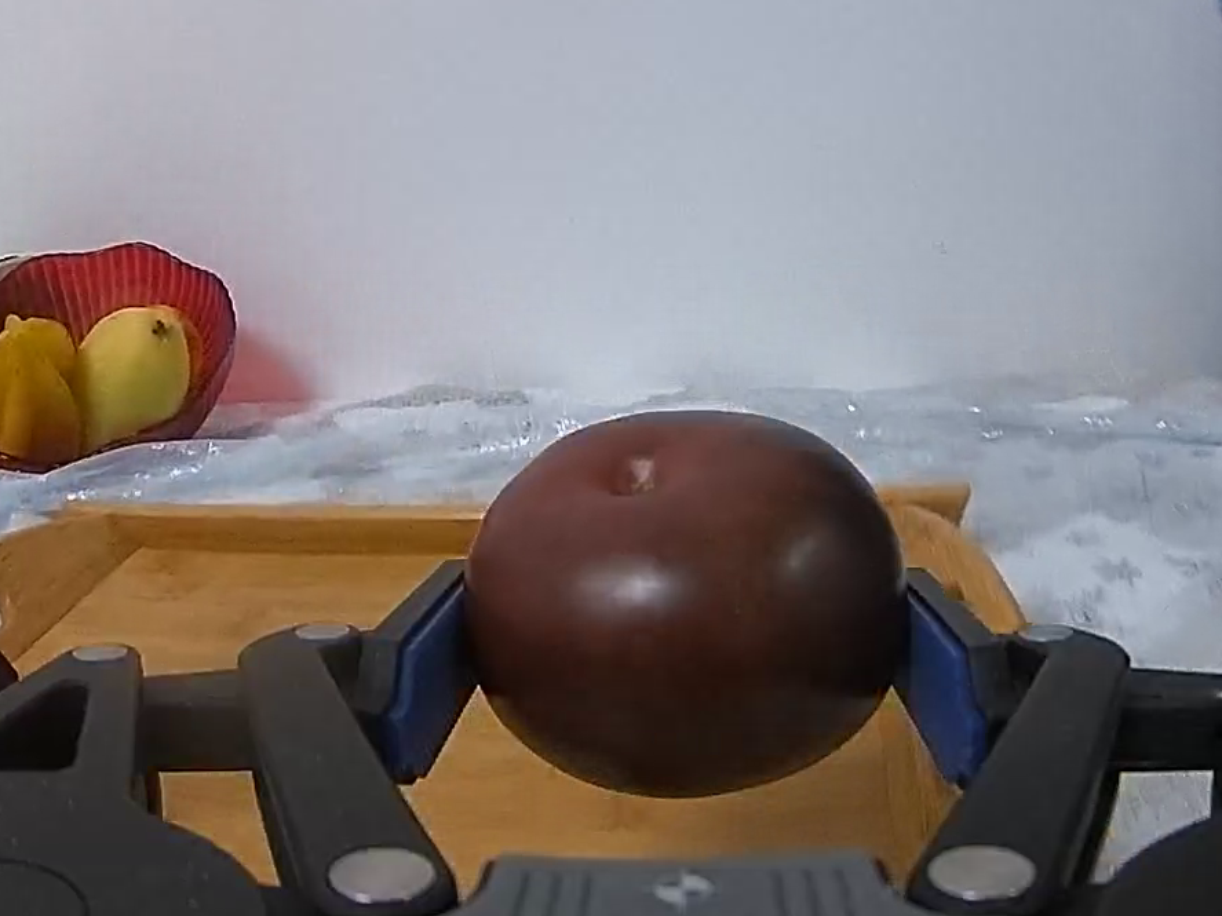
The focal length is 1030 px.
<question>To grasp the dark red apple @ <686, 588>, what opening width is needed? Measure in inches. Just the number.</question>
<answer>2.2</answer>
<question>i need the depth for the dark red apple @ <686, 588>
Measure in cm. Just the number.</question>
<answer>11.4</answer>
